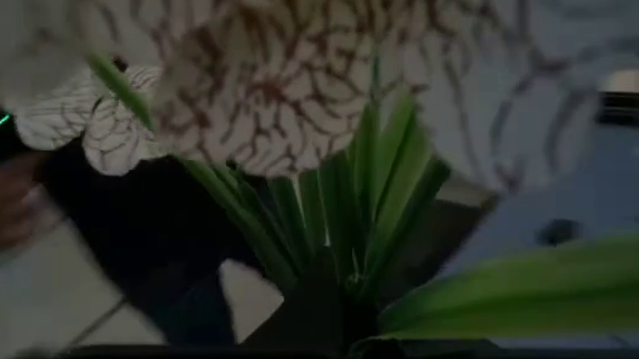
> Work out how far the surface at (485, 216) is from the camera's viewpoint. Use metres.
about 0.616 m
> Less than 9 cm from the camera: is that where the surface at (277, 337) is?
yes
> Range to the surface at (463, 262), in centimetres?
about 55.8 cm
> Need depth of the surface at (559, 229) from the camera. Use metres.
about 0.548 m
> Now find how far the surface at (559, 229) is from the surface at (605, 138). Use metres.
about 0.229 m
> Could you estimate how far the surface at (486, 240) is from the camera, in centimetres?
about 57.8 cm
